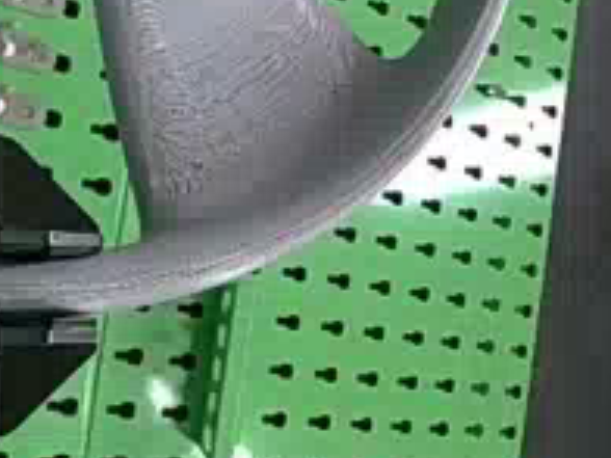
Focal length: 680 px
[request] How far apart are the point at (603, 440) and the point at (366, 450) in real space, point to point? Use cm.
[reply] 42.8
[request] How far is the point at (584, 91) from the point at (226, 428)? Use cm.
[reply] 67.6
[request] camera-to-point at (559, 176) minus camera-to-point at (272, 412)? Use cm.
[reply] 22.9
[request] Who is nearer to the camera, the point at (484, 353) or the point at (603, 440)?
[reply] point at (484, 353)
